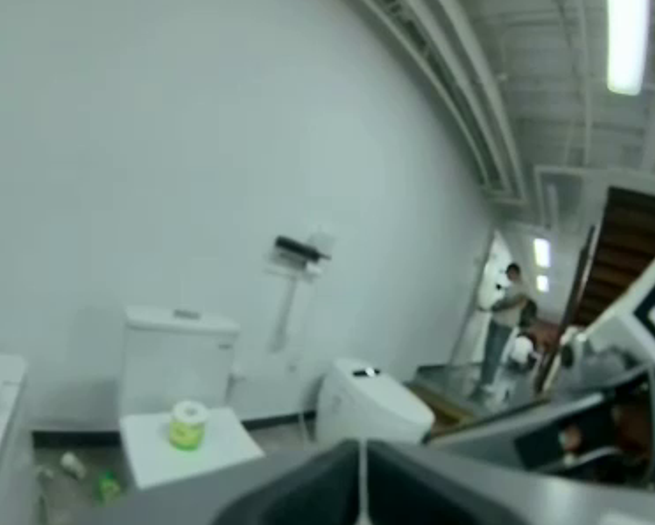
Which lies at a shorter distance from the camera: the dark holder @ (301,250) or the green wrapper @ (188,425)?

green wrapper

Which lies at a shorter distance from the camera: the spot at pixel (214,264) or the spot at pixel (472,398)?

spot at pixel (214,264)

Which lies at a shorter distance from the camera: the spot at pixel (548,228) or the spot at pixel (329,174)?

spot at pixel (329,174)

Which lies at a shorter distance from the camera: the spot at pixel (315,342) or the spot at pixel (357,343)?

spot at pixel (315,342)

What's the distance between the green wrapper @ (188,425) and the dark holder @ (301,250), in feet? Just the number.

3.0

